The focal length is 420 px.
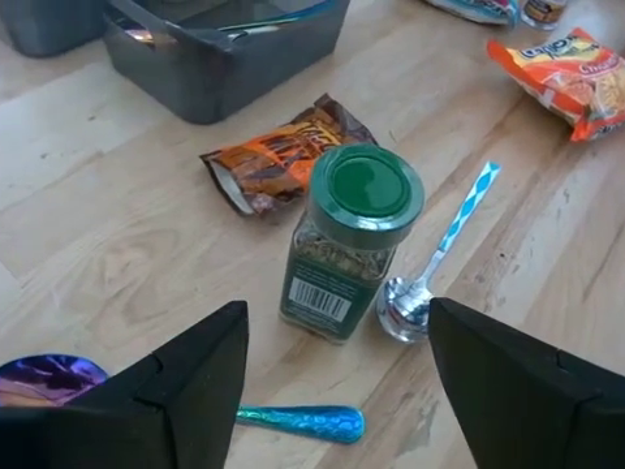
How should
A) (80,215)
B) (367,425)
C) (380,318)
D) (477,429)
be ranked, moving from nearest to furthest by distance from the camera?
(477,429) < (367,425) < (380,318) < (80,215)

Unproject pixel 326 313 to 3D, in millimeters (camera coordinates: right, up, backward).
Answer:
(7, -40, -212)

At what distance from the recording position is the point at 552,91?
33.7cm

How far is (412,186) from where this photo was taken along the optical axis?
0.544ft

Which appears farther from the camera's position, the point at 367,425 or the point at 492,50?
the point at 492,50

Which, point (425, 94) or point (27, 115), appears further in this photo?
point (425, 94)

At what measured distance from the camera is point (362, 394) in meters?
0.226

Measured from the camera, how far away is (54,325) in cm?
22.3

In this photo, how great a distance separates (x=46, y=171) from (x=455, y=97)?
1.088 ft

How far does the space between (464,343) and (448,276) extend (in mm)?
194

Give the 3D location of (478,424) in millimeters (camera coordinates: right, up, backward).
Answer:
(33, -37, -84)

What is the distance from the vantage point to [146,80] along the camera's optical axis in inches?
12.49

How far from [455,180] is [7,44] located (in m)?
0.383

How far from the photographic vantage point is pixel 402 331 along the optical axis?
0.233 metres

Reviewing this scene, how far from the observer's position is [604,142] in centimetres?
36.9

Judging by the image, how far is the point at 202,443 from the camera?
7.1cm

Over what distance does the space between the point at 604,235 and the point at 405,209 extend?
232 mm

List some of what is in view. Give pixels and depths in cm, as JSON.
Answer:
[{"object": "blue-handled spoon", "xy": [434, 267], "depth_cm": 27.6}, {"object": "orange snack wrapper", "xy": [280, 156], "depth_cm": 28.0}, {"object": "jar", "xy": [348, 242], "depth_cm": 16.0}]
